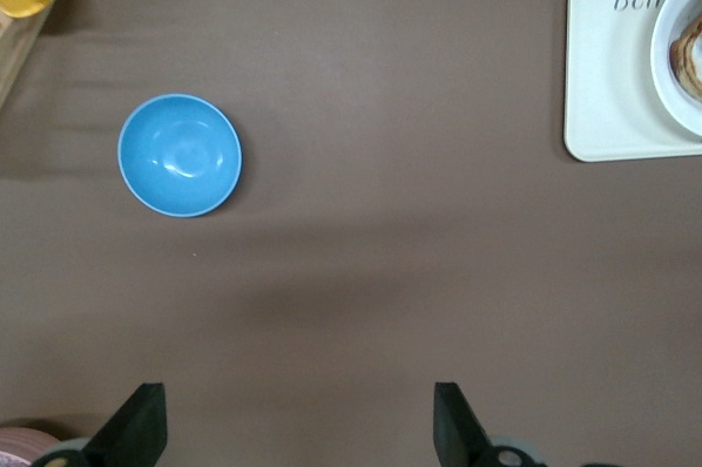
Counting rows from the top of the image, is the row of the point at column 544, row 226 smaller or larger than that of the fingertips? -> smaller
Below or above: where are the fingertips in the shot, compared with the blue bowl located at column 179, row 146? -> below
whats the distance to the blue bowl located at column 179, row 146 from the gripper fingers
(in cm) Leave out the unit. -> 43.0
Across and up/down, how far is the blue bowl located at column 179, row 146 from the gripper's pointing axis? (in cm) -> left: 16.7 and up: 11.7
